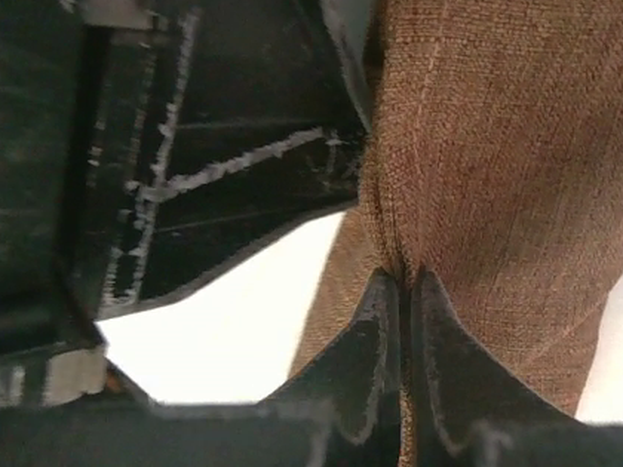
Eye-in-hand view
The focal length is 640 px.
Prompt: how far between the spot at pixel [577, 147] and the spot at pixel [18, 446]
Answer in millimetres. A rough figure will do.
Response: Estimated: 131 millimetres.

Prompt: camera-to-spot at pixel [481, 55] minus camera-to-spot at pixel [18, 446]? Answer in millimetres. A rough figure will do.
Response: By about 92 millimetres.

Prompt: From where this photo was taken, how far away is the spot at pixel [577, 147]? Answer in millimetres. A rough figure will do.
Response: Roughly 138 millimetres.

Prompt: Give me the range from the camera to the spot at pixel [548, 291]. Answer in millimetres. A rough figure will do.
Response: Somewhere near 153 millimetres.

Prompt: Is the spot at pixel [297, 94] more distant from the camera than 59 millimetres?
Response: yep

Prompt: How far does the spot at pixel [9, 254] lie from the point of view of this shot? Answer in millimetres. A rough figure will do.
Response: The spot at pixel [9, 254] sits about 78 millimetres away.

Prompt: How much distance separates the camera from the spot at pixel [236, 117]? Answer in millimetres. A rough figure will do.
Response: Its depth is about 112 millimetres.

